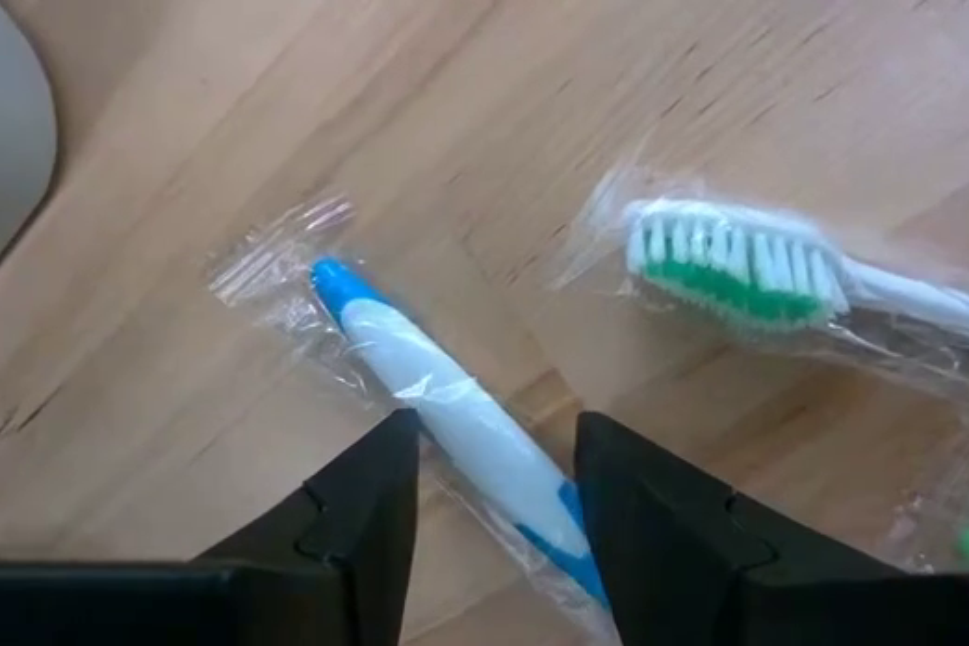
Please state the horizontal and vertical adjustment that aligns the gripper's axis with the blue-and-white toothbrush at (435,401). Use inches.
Answer: Move 0.4 inches left and 0.3 inches up.
What left-right and up-down translation of the end effector aligns it with the green-bristled toothbrush at (752,275), leaving depth alone? Use inches.
Answer: Jog 1.4 inches right and 1.4 inches up.
From this vantage point, how far off is the blue-and-white toothbrush at (435,401)? Use inches.
Answer: About 4.2 inches from the camera.
